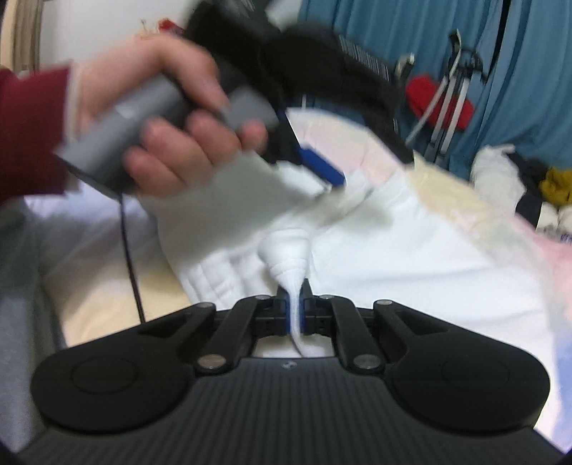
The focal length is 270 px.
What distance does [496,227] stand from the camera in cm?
37.4

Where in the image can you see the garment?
(410, 258)

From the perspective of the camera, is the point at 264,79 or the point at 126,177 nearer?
the point at 126,177

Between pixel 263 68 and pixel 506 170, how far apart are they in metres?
1.225

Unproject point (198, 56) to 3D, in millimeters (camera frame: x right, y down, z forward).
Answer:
(-51, -90, 117)

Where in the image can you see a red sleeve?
(33, 132)

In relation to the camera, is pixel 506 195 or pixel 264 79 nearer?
pixel 264 79

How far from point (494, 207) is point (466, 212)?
108 mm

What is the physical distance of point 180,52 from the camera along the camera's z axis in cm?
11.4

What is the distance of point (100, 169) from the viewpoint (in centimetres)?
10.9

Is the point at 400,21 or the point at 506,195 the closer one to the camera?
the point at 506,195

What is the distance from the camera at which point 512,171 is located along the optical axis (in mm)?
878

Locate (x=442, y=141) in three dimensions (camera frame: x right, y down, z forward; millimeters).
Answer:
(781, -423, 1183)

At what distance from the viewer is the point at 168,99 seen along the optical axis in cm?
12.5

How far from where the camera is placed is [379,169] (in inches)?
17.80

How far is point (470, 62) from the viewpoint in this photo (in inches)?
32.29

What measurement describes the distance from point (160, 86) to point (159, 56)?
18 mm

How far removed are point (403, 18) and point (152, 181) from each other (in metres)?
1.815

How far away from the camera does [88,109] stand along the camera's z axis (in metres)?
0.102
